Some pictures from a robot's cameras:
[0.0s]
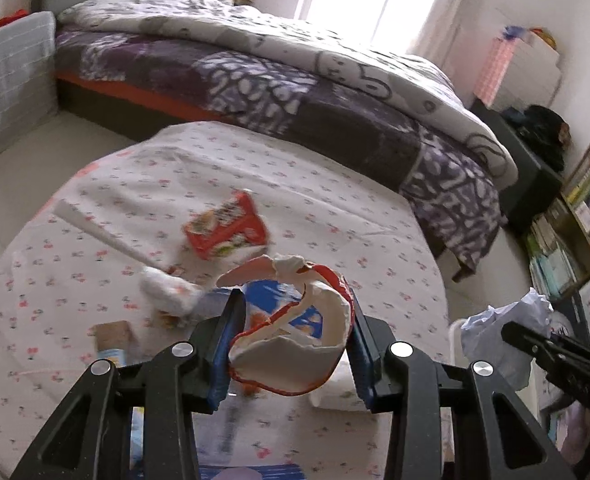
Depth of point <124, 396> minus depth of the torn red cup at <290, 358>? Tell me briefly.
Around -2.7 cm, I think.
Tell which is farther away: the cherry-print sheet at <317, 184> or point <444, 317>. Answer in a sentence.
The cherry-print sheet at <317, 184> is the more distant one.
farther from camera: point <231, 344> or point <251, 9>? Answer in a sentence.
I'd go with point <251, 9>.
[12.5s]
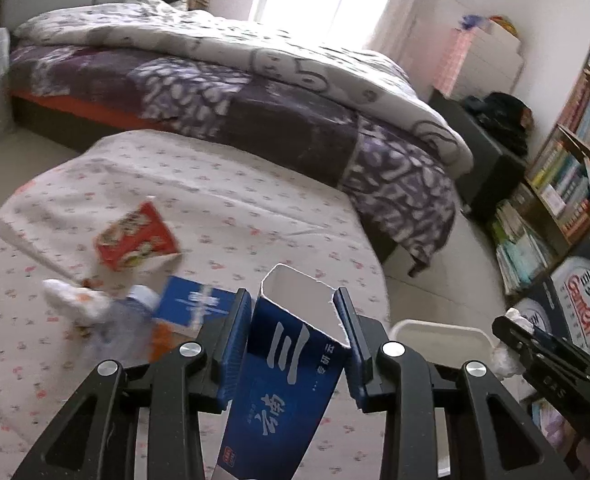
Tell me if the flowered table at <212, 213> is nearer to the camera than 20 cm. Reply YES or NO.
NO
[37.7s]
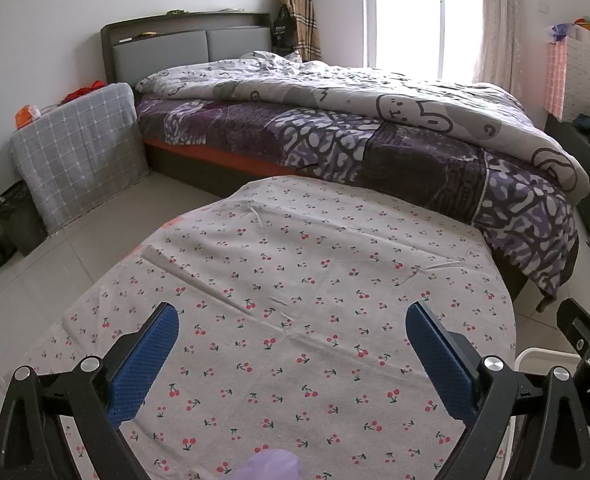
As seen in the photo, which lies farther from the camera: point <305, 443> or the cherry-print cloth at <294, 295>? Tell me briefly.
the cherry-print cloth at <294, 295>
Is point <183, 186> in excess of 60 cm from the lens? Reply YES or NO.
YES
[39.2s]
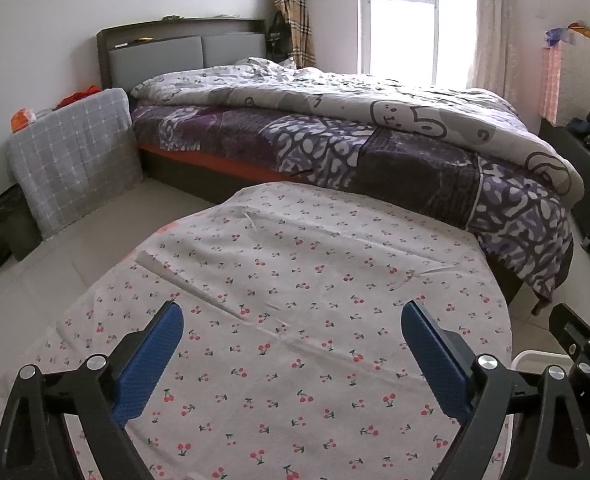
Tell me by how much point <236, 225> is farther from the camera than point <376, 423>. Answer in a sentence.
That's about 26.6 cm.
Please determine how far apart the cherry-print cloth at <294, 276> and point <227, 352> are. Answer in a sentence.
That's roughly 14.7 cm.
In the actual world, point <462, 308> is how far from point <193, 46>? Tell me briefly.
Looks like 207.0 cm.
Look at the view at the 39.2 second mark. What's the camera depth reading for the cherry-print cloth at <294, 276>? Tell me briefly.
About 40.4 cm from the camera.
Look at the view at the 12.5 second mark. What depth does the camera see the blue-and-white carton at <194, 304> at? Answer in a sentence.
I'd say 27.1 cm.
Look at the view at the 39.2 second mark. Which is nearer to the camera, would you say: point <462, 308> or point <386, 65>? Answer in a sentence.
It looks like point <462, 308> is nearer.
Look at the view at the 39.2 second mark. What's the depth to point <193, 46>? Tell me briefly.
Somewhere near 151.2 cm.
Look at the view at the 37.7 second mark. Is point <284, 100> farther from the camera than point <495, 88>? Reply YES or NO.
NO
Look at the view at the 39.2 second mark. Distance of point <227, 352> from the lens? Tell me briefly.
About 30.8 cm.
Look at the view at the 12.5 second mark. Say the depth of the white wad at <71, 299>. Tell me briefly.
Estimated at 18.2 cm.
